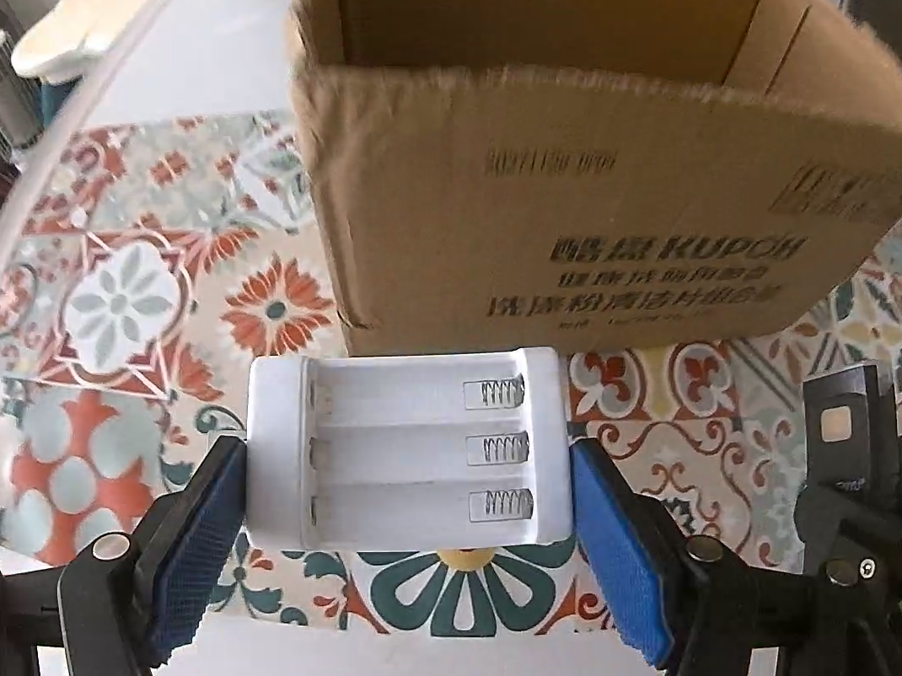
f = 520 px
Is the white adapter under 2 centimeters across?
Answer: No
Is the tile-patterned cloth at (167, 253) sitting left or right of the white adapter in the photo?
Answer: Left
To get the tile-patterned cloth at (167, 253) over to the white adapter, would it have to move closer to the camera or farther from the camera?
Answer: Closer
